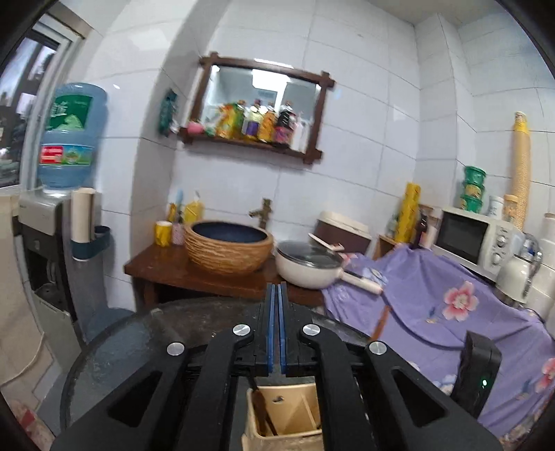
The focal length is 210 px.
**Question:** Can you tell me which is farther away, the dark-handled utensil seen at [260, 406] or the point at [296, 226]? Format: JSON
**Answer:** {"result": "point at [296, 226]"}

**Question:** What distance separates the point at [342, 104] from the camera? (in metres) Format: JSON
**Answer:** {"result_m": 1.050}

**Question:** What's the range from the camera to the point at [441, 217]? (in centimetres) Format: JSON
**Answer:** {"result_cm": 85.3}

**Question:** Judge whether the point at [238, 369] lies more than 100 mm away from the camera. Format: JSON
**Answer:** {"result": false}

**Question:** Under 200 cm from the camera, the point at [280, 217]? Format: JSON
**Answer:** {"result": true}

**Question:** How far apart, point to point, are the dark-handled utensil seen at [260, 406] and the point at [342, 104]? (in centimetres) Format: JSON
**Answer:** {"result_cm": 135.5}

